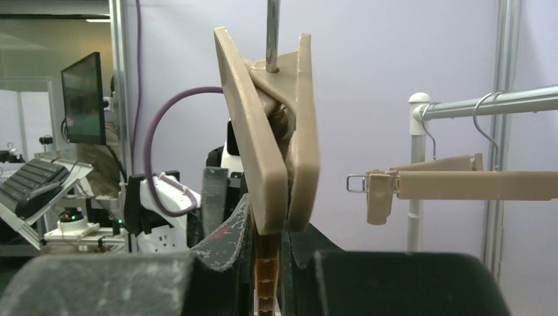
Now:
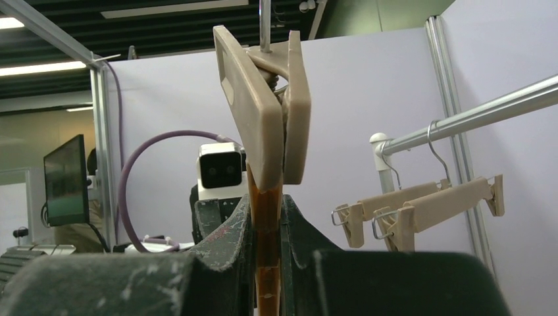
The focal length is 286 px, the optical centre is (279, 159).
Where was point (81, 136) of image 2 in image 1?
[97, 54]
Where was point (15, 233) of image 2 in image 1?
[41, 140]
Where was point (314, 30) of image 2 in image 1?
out of view
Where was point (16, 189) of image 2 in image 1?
[40, 97]
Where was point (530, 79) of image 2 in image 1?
out of view
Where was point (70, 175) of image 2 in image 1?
[87, 94]
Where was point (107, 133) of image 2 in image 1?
[125, 53]
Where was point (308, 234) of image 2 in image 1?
on the gripper
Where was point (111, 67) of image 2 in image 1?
out of view
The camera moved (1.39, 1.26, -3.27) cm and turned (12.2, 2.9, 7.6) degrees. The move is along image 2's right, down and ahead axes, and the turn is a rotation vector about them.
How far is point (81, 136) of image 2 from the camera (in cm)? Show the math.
Match in image 1: (97, 54)
Lens distortion: small
With the camera's turn undone = (97, 54) rotated by (-12.2, -2.9, -7.6) degrees = (77, 142)
Shift in y = 142 - 136 = 6 px, too small to triangulate
Depth ≈ 65.6 cm
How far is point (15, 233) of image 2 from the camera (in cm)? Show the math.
Match in image 1: (41, 140)
Lens distortion: small
With the camera's turn undone = (41, 140) rotated by (-12.2, -2.9, -7.6) degrees = (14, 237)
Shift in y = 237 - 233 = 4 px, too small to triangulate
Depth ≈ 262.8 cm
